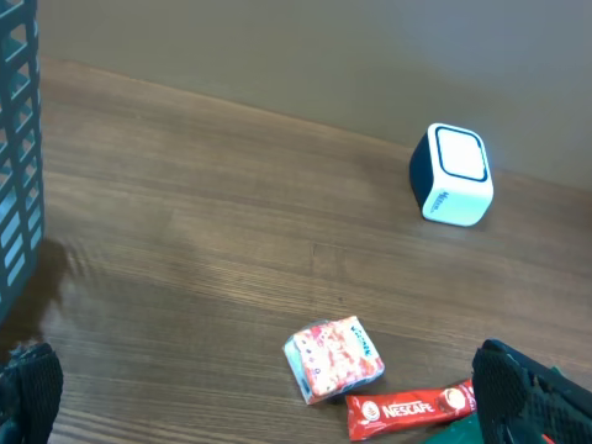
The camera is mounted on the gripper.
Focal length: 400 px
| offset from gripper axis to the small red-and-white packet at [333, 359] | right: 54 millimeters; down: 174 millimeters |
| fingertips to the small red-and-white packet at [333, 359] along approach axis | 176 millimeters |
